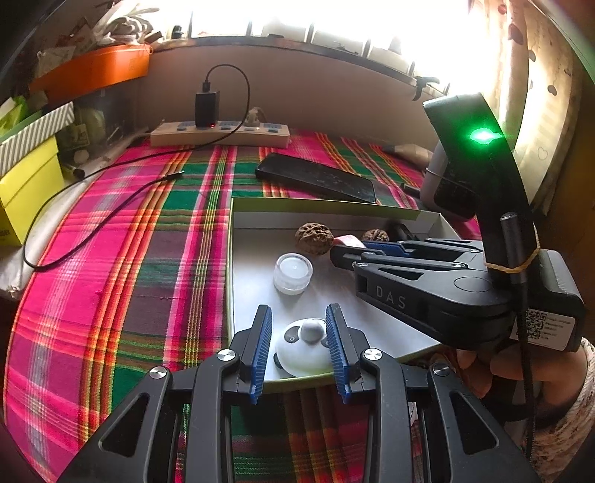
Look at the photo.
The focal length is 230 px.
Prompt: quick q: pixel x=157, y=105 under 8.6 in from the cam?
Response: no

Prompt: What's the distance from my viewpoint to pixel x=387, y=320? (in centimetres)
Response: That's 16.6 cm.

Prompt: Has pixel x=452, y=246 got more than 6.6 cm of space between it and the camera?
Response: yes

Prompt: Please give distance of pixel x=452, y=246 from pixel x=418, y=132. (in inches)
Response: Around 22.0 in, point to point.

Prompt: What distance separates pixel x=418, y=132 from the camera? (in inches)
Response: The camera is 20.3 in from pixel x=418, y=132.

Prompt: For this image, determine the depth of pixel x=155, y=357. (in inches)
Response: The camera is 4.5 in from pixel x=155, y=357.

